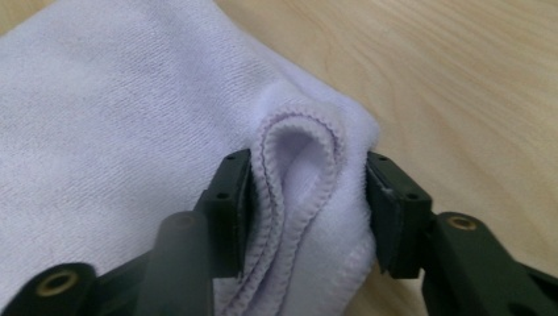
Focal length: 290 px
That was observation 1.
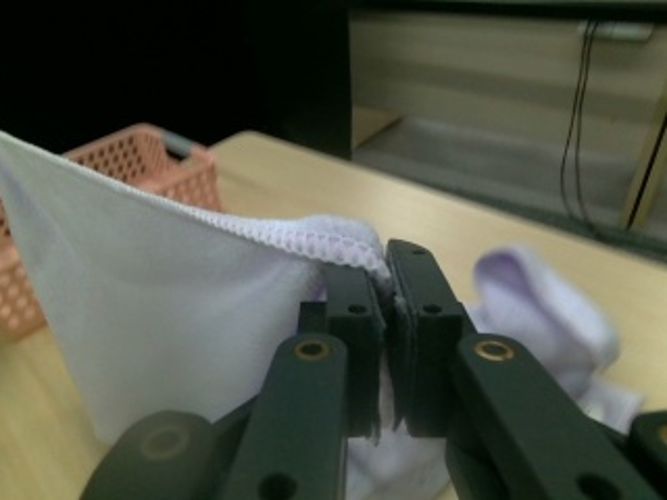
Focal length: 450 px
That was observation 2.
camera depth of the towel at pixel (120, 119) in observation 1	14 centimetres
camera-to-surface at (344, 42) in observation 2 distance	134 centimetres
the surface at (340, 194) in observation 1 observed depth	9 centimetres
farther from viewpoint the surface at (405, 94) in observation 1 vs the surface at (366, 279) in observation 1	The surface at (405, 94) in observation 1
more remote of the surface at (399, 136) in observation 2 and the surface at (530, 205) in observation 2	The surface at (399, 136) in observation 2
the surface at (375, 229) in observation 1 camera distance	8 centimetres
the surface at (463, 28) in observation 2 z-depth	143 centimetres
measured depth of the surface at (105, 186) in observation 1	12 centimetres
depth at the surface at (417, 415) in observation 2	8 centimetres
